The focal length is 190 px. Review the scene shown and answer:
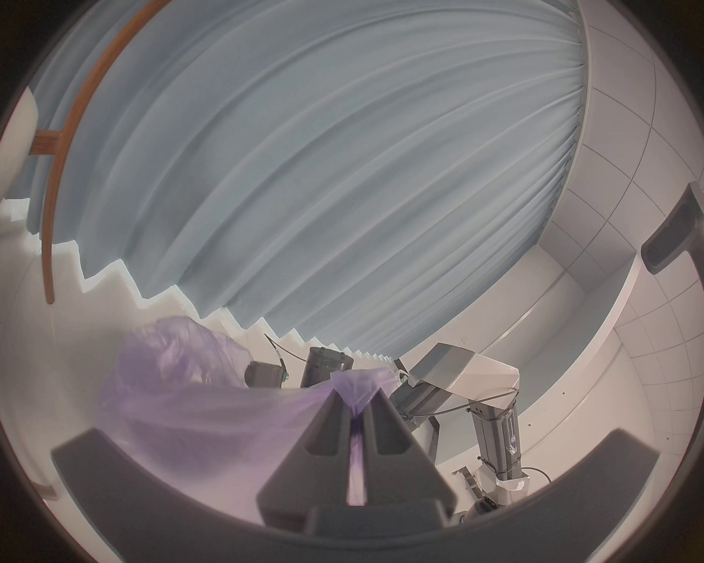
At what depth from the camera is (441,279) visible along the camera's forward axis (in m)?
1.244

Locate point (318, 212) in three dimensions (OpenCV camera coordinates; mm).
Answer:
(-96, -198, 522)

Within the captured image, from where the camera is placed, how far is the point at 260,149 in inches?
12.21

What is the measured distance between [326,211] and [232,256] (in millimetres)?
305

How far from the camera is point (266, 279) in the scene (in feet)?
1.996

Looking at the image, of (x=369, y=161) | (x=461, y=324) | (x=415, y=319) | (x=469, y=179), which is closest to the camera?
(x=369, y=161)

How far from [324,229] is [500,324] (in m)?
2.635

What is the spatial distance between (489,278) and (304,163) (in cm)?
227.4

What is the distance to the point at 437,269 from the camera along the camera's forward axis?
1111mm

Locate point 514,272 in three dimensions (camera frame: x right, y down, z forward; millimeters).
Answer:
(2287, -140, 2171)

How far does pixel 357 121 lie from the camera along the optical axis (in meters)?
0.400

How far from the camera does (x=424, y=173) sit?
21.40 inches

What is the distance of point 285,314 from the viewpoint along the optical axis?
78.9 cm

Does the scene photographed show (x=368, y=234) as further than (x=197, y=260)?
Yes

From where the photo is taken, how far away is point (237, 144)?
0.295 metres

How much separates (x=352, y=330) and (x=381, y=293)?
1.129 feet

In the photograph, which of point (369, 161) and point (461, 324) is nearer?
point (369, 161)

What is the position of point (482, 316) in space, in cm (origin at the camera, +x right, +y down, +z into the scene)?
(173.2, 45.2, 220.1)

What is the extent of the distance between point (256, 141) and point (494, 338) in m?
2.896

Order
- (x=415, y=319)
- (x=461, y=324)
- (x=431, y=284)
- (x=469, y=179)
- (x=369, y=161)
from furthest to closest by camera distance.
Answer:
(x=461, y=324) → (x=415, y=319) → (x=431, y=284) → (x=469, y=179) → (x=369, y=161)

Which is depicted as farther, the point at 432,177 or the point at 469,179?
the point at 469,179

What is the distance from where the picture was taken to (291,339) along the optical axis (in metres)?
0.996

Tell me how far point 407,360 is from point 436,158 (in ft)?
7.982
